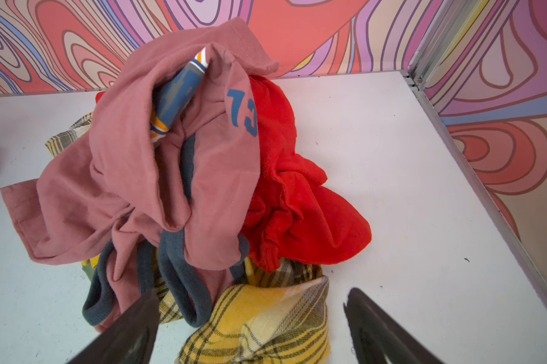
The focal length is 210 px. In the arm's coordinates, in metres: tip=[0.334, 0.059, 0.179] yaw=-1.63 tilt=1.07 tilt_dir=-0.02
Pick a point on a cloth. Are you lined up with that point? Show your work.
Cloth: at (115, 187)
Where the gripper would land if lowered vertically: (258, 315)
Error right in the image ≈ -0.115 m
Error up in the image ≈ 0.085 m
Image right, in the arm's axes = (cos(yaw), sin(yaw)) = (cos(-1.63), sin(-1.63)) = (-0.059, -0.998)
Image up, in the arm's axes = (-sin(yaw), cos(yaw)) = (0.998, -0.059)
Move = error right × image right + error up × image up = -0.115 × (-0.059, -0.998) + 0.085 × (0.998, -0.059) = (0.092, 0.110) m
Goal = tip + move = (0.334, 0.059) + (0.092, 0.110) = (0.426, 0.169) m
Distance to move = √(0.092² + 0.110²) = 0.143 m
Lined up (within 0.02 m)? 0.143 ≥ 0.02, so no
